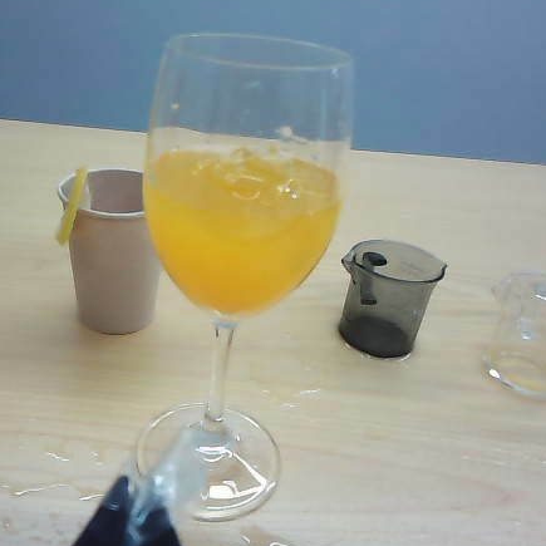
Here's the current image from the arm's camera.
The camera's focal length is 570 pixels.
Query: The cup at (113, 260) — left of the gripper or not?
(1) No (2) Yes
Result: 2
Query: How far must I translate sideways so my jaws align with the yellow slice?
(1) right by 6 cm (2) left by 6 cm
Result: 2
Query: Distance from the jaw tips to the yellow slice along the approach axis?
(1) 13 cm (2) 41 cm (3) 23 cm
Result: 3
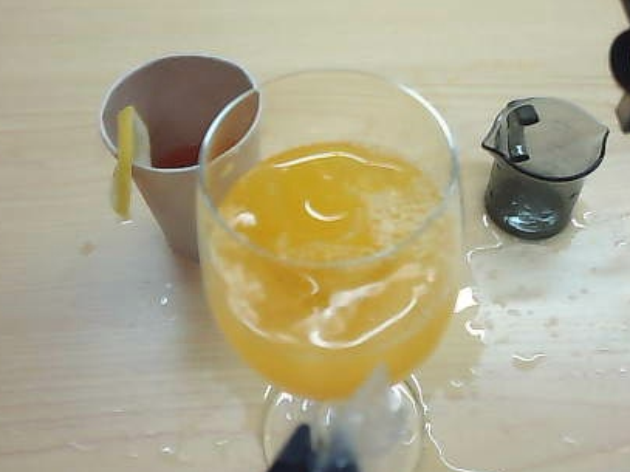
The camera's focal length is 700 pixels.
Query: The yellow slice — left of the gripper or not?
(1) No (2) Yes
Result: 2
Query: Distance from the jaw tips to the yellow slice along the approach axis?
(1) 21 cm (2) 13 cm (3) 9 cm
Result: 1
